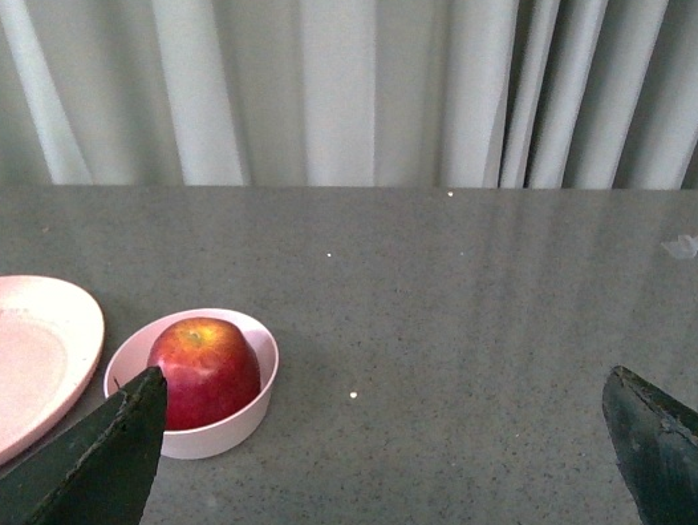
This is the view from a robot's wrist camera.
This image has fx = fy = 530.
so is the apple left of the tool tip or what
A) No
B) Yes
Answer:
B
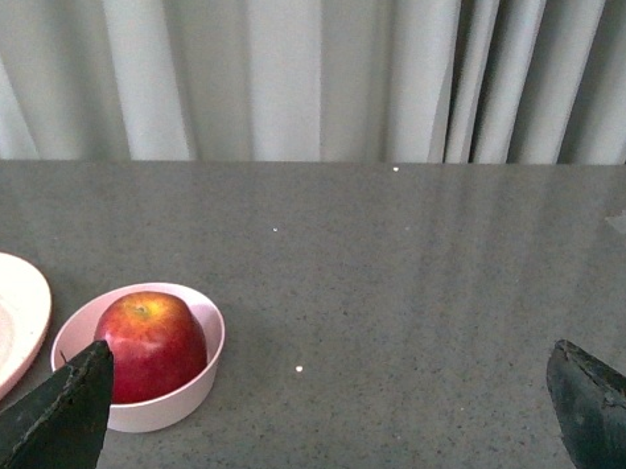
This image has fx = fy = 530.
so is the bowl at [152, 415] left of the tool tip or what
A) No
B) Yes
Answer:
B
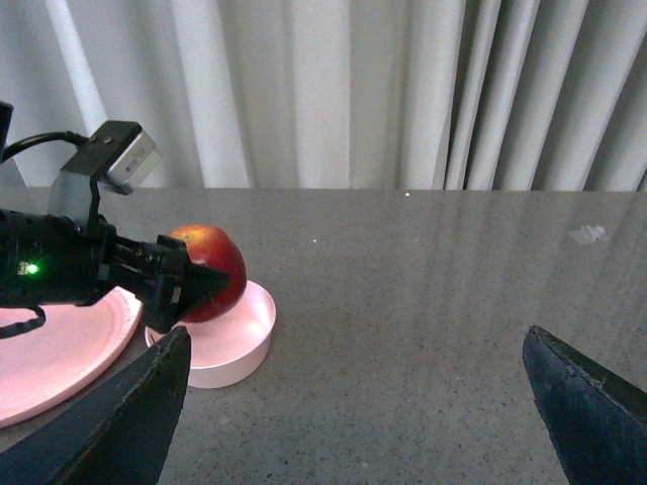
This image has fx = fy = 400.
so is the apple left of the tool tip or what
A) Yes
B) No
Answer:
A
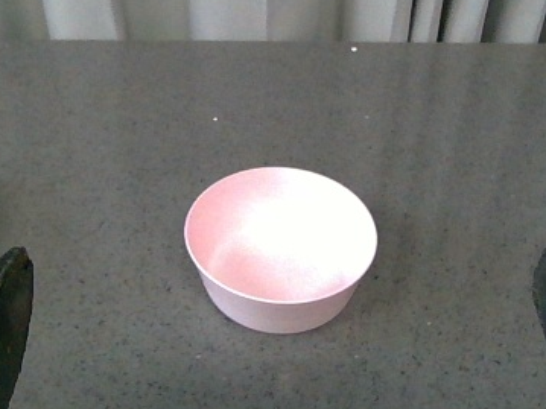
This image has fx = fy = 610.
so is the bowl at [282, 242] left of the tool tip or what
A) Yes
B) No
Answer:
B
